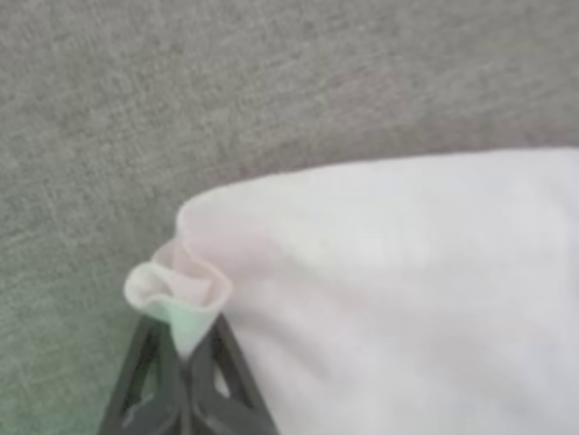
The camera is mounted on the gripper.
what depth is point (x=506, y=67) at
Use a full sentence. The distance from the camera to point (x=506, y=67) is 134mm.
What distance is point (x=530, y=63) from the camera at? Use a full sentence. Looking through the camera, point (x=530, y=63) is about 135mm away.
Using depth, how far is point (x=389, y=218) from point (x=506, y=67)? Use a full sentence. The actual distance between point (x=389, y=218) and point (x=506, y=67) is close to 47mm.
is point (x=270, y=23) closer than 50mm to the camera no
Work out how far point (x=496, y=282) is from the camera's viewpoint. Use a full sentence. The estimated depth of point (x=496, y=282) from the camera is 117mm.
